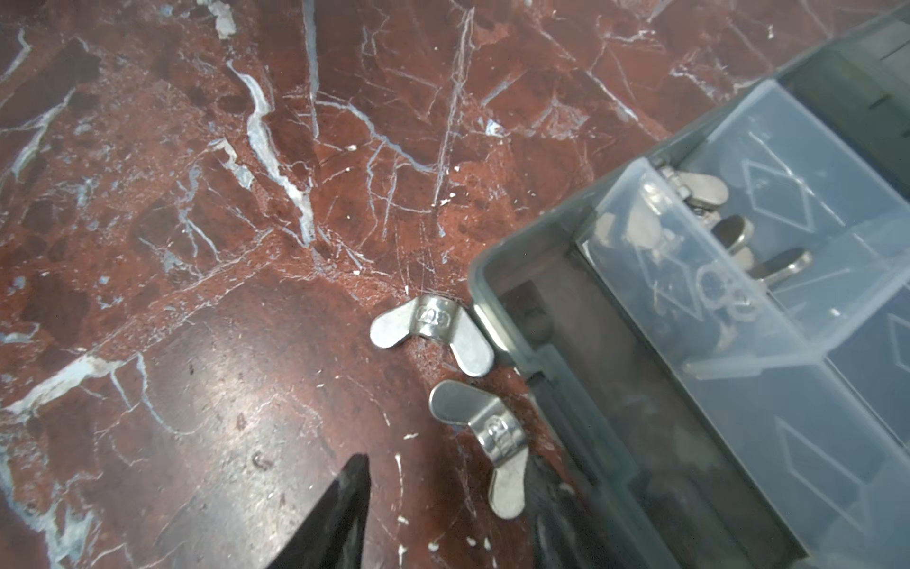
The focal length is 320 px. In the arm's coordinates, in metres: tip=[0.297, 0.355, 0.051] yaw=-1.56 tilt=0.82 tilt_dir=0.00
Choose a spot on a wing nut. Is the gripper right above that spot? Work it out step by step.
Wing nut: pixel (496, 444)
Going straight down, the gripper lands at: (438, 453)
Offset right in the image ≈ 0.022 m
Offset up in the image ≈ 0.005 m
Image right, in the arm's axes = (cos(yaw), sin(yaw)) = (cos(-1.56), sin(-1.56)) = (0.011, -1.000)
Image up, in the arm's axes = (-sin(yaw), cos(yaw)) = (1.000, 0.011)
Move = offset right * image right + offset up * image up = 0.022 * (0.011, -1.000) + 0.005 * (1.000, 0.011) = (0.005, -0.022) m
Goal = tip + move = (0.297, 0.355) + (0.005, -0.022) = (0.302, 0.333) m
Length of the move = sqrt(0.005^2 + (-0.022)^2) = 0.023 m
Lined up (within 0.02 m)? 0.023 >= 0.02, so no
